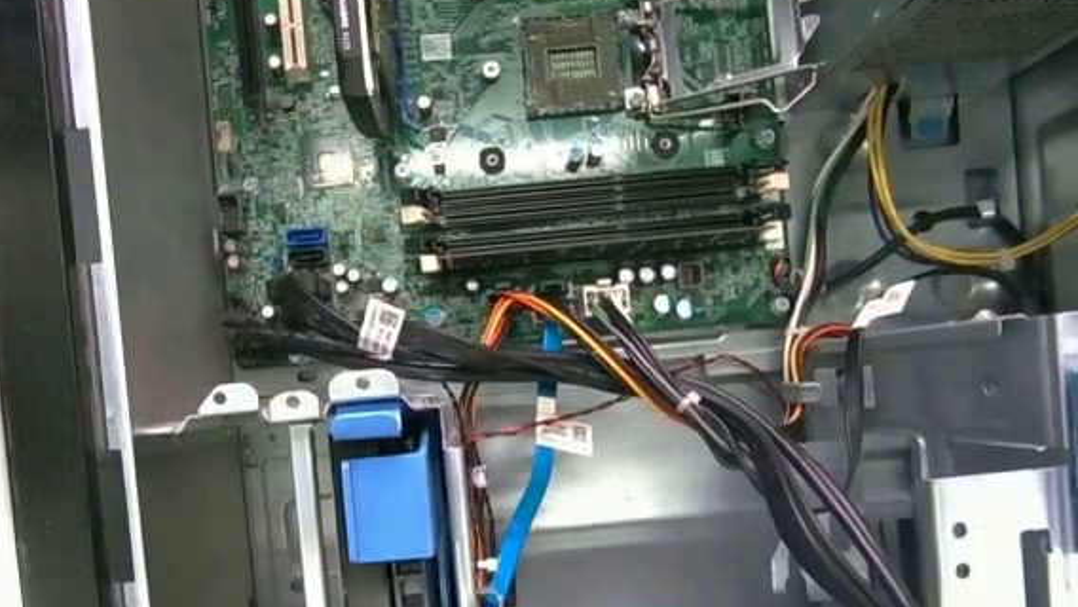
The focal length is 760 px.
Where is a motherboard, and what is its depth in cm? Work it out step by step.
Position in the image: (456, 122)
Edges: (213, 138), (780, 138)
Size in the image = 780 - 213 = 567 px
Actual size: about 24.6 cm
Distance from the camera = focal length * actual size / size in the image = 760 * 24.6 / 567 = 33.0 cm
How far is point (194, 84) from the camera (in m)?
0.31
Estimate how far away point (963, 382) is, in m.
0.22
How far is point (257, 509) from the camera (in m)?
0.34
